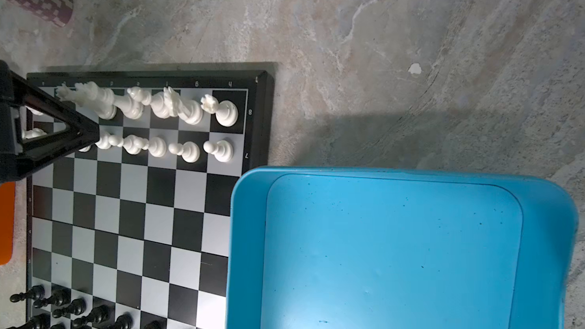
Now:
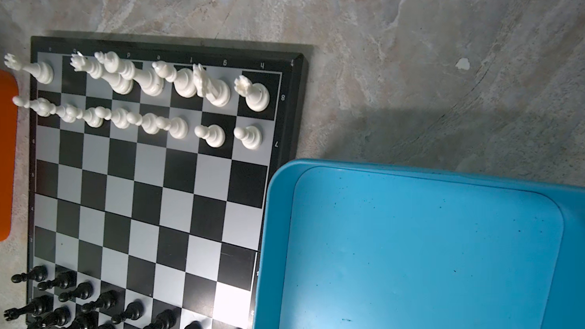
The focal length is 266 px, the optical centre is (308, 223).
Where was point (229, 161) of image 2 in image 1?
[204, 174]
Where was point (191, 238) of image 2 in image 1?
[173, 250]
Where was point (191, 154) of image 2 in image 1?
[170, 170]
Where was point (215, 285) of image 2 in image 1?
[197, 293]
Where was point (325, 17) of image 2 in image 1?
[286, 35]
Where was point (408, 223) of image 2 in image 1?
[374, 223]
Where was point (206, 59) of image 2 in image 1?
[179, 82]
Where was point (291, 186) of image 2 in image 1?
[263, 194]
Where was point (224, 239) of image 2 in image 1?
[203, 249]
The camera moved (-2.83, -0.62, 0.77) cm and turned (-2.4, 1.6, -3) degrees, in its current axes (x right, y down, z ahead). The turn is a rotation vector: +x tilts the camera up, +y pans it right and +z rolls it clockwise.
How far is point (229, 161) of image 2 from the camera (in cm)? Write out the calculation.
Same point in image 1: (204, 174)
Lens distortion: small
With the camera's turn undone = (204, 174) rotated by (2.4, -1.6, 3) degrees = (197, 156)
Parallax in x = 197 - 229 = -32 px
Pixels from centre = 197 - 308 = -111 px
Depth = (focal length * move right - pixels from centre * move ahead) / parallax = (266 * (-2.83) - (-111) * 0.77) / (-32) = (-752.78 - (-85.47)) / (-32) = -667.31 / (-32) = 20.9 cm
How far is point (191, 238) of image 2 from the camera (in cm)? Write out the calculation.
Same point in image 1: (173, 250)
Lens distortion: small
With the camera's turn undone = (173, 250) rotated by (2.4, -1.6, 3) degrees = (163, 232)
Parallax in x = 163 - 191 = -28 px
Pixels from centre = 163 - 308 = -145 px
Depth = (focal length * move right - pixels from centre * move ahead) / parallax = (266 * (-2.83) - (-145) * 0.77) / (-28) = (-752.78 - (-111.65)) / (-28) = -641.13 / (-28) = 22.9 cm
